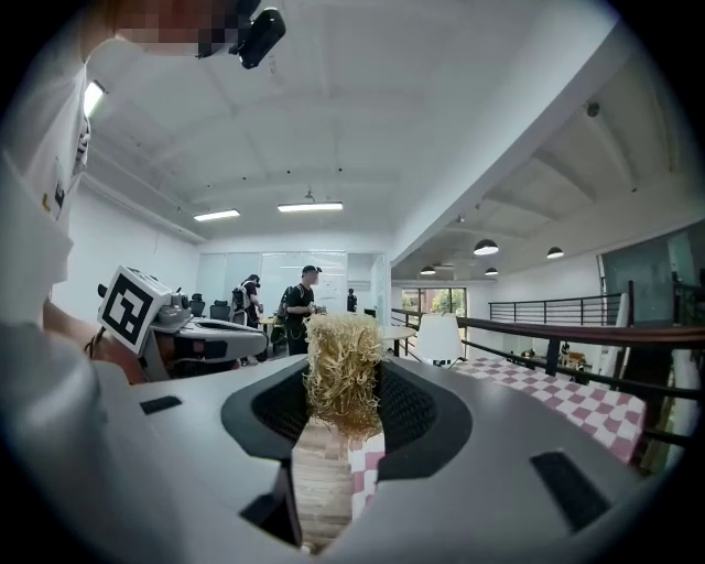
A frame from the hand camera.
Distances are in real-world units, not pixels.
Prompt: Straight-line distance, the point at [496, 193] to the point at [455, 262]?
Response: Around 3.15 m.

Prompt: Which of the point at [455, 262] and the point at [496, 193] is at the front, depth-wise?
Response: The point at [496, 193].

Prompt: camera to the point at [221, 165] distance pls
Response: Around 2.54 m.

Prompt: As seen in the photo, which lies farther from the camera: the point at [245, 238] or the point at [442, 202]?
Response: The point at [245, 238].

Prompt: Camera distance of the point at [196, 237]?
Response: Around 3.47 m.

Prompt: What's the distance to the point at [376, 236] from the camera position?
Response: Around 4.11 m.

